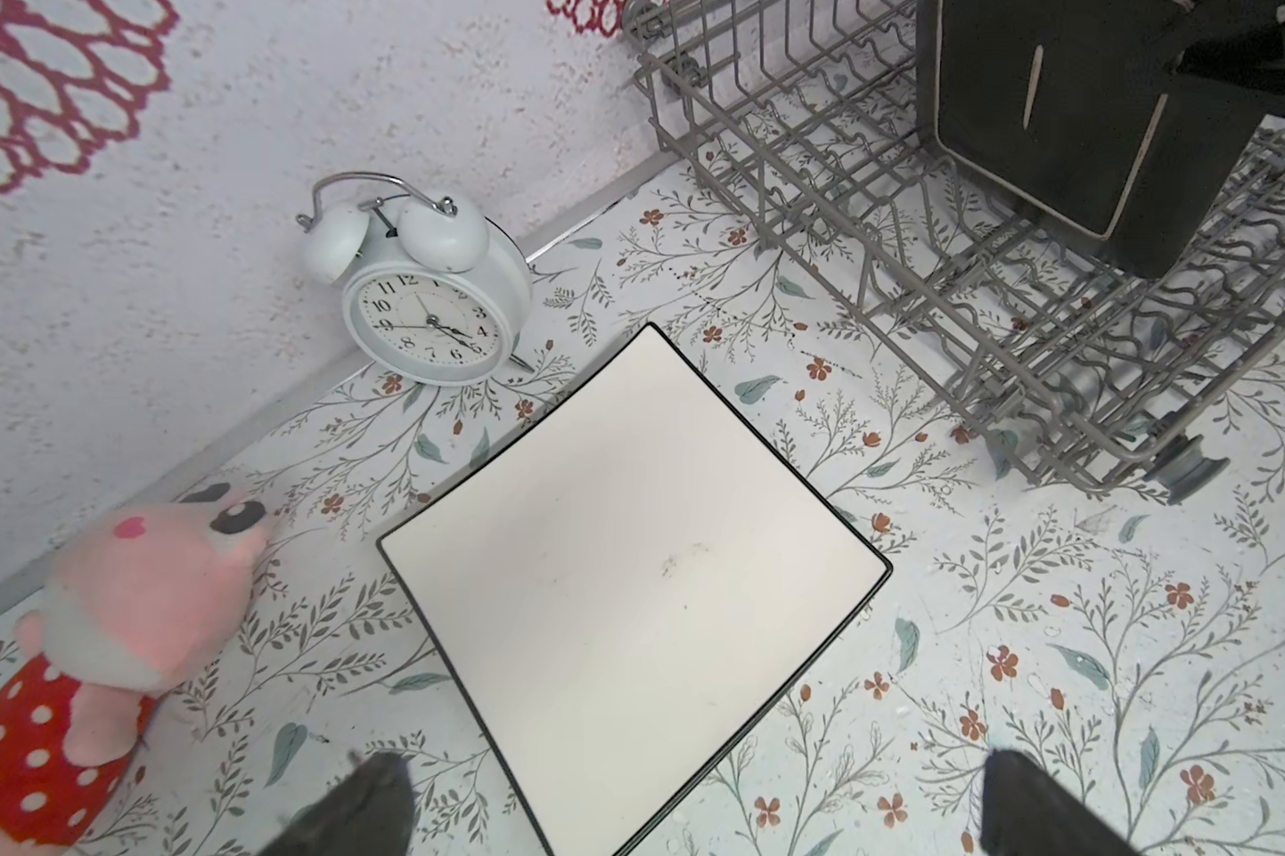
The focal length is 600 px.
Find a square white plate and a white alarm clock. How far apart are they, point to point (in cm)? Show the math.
Square white plate: at (633, 576), depth ~ 35.9 cm
White alarm clock: at (437, 276), depth ~ 35.1 cm
Offset across the image ~ 20.1 cm
Depth offset = 35.9 - 35.1 = 0.8 cm
Distance = sqrt(offset across the image**2 + depth offset**2) = sqrt(20.1**2 + 0.8**2) = 20.1 cm
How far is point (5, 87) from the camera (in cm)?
29.4
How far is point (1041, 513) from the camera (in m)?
0.36
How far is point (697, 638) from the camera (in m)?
0.34
